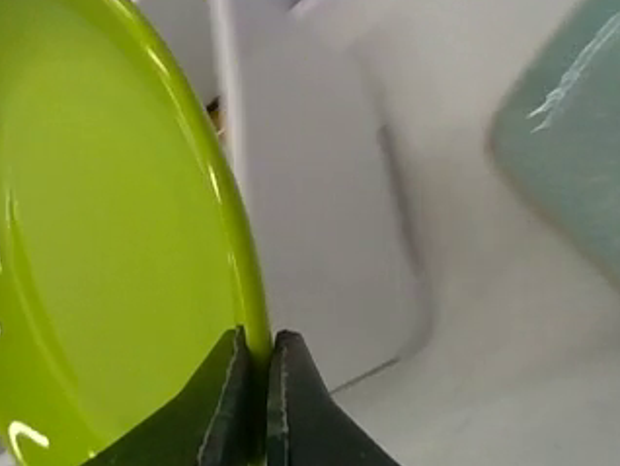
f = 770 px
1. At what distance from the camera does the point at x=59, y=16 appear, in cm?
Estimated at 18.0cm.
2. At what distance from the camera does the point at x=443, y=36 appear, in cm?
Estimated at 52.3cm.
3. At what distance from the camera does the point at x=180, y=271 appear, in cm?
Estimated at 17.4cm.
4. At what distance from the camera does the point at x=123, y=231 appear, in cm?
Estimated at 18.8cm.
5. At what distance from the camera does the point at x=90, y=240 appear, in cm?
Estimated at 20.0cm.
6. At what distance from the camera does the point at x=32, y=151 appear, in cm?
Estimated at 21.0cm.
